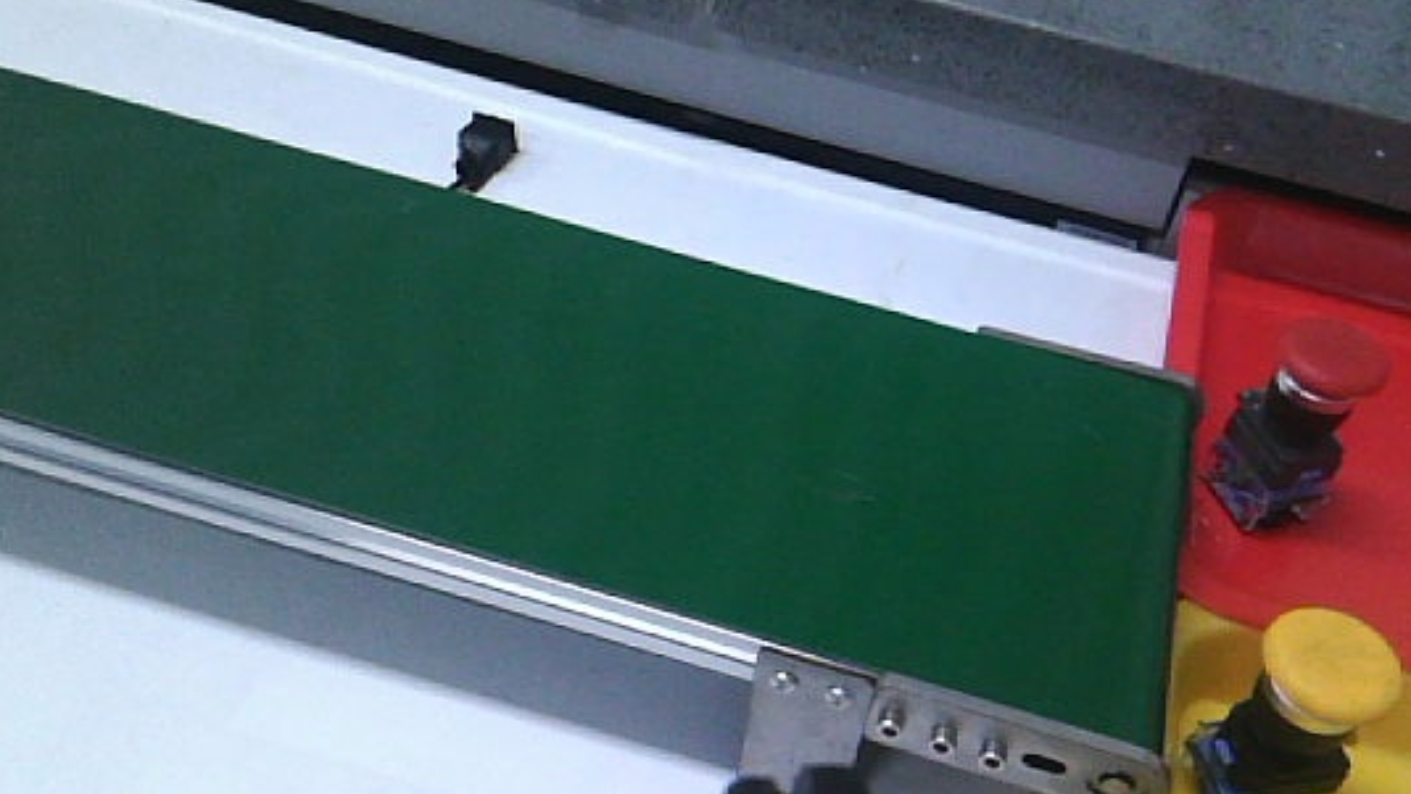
Does the red button at column 1330, row 354 stretch wider than 1.9 centimetres? Answer yes or no. Yes.
Estimate the camera's range to the yellow button at column 1335, row 671. Use a full sentence. The yellow button at column 1335, row 671 is at a depth of 35.3 centimetres.
For this image, determine the depth of the red button at column 1330, row 354. Use a full sentence. The range from the camera to the red button at column 1330, row 354 is 44.2 centimetres.
